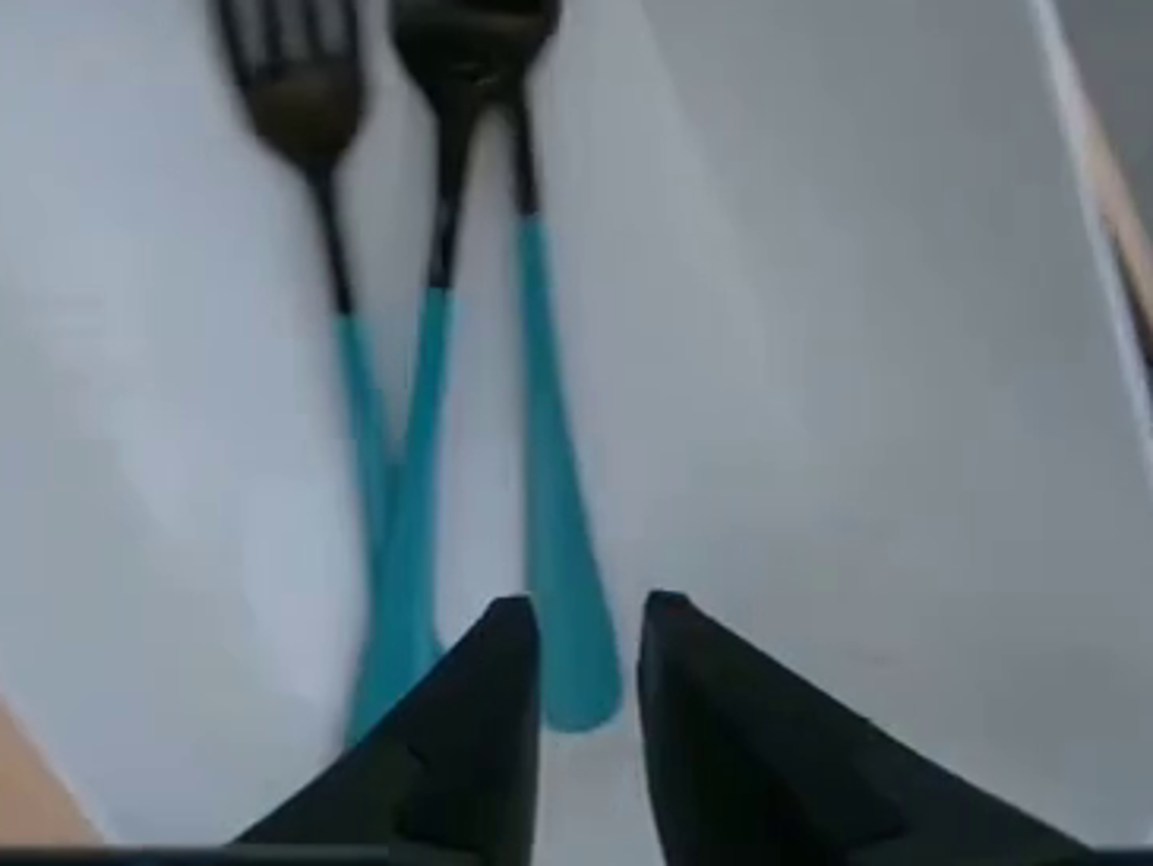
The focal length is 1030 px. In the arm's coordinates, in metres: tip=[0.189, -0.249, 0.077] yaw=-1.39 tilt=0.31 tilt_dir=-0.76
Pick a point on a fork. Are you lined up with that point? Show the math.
Fork: pixel (469, 39)
Where the gripper would land: (451, 485)
Error right in the picture ≈ 0.001 m
Error up in the picture ≈ 0.074 m
Picture right, in the arm's axes = (cos(yaw), sin(yaw)) = (cos(-1.39), sin(-1.39)) = (0.180, -0.984)
Picture up, in the arm's axes = (-sin(yaw), cos(yaw)) = (0.984, 0.180)
Move = error right × picture right + error up × picture up = 0.001 × (0.180, -0.984) + 0.074 × (0.984, 0.180) = (0.073, 0.012) m
New position = tip + move = (0.189, -0.249) + (0.073, 0.012) = (0.262, -0.237) m
Length of the move = √(0.073² + 0.012²) = 0.074 m
Lined up (within 0.02 m)? 0.074 ≥ 0.02, so no
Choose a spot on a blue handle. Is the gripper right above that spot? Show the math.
Blue handle: pixel (576, 624)
Where the gripper would land: (451, 485)
Error right in the picture ≈ 0.023 m
Error up in the picture ≈ -0.028 m
Picture right, in the arm's axes = (cos(yaw), sin(yaw)) = (cos(-1.39), sin(-1.39)) = (0.180, -0.984)
Picture up, in the arm's axes = (-sin(yaw), cos(yaw)) = (0.984, 0.180)
Move = error right × picture right + error up × picture up = 0.023 × (0.180, -0.984) + (-0.028) × (0.984, 0.180) = (-0.023, -0.028) m
New position = tip + move = (0.189, -0.249) + (-0.023, -0.028) = (0.166, -0.277) m
Length of the move = √((-0.023)² + (-0.028)²) = 0.036 m
Lined up (within 0.02 m)? 0.036 ≥ 0.02, so no
